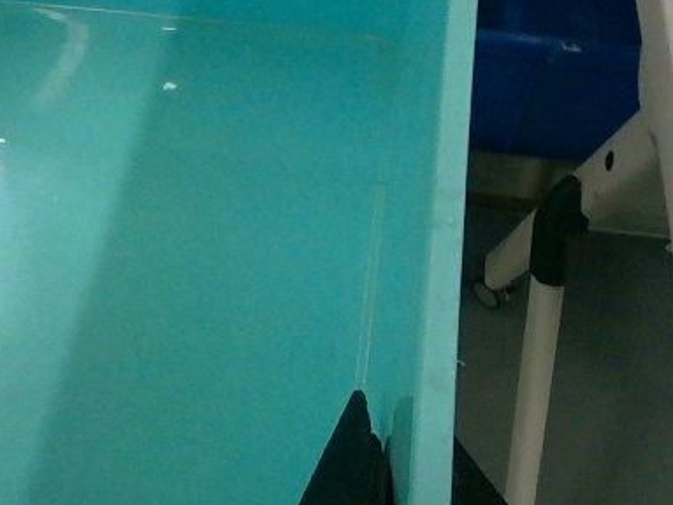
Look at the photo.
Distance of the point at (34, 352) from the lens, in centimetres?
It's about 17.4 cm away.
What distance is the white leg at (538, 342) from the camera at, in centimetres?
65.6 cm from the camera.
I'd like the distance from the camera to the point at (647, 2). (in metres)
Roughly 0.373 m from the viewpoint.
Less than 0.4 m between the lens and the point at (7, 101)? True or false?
True.
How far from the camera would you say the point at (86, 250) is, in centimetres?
I'd say 18.4 cm.
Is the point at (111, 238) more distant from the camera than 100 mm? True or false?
True.
